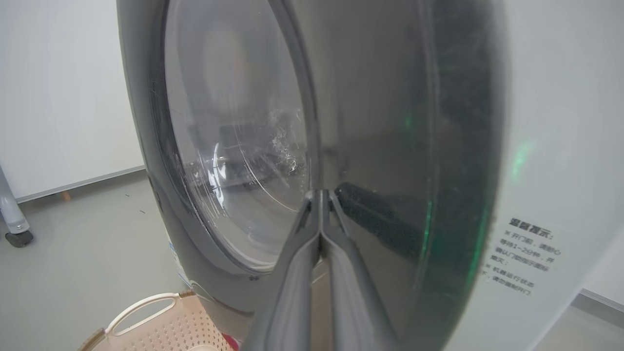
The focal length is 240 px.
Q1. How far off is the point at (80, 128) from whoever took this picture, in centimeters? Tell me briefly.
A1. The point at (80, 128) appears at a camera distance of 77.0 centimeters.

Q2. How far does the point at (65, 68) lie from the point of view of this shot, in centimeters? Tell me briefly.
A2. Seen from the camera, the point at (65, 68) lies at a depth of 70.5 centimeters.

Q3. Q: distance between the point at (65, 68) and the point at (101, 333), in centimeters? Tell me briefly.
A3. From the point at (65, 68) to the point at (101, 333) it is 82.6 centimeters.

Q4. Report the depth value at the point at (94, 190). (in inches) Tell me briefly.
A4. The depth of the point at (94, 190) is 43.8 inches.

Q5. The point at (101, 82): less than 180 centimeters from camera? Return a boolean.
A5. True

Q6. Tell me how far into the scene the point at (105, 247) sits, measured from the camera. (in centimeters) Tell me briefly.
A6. The z-distance from the camera to the point at (105, 247) is 76.6 centimeters.

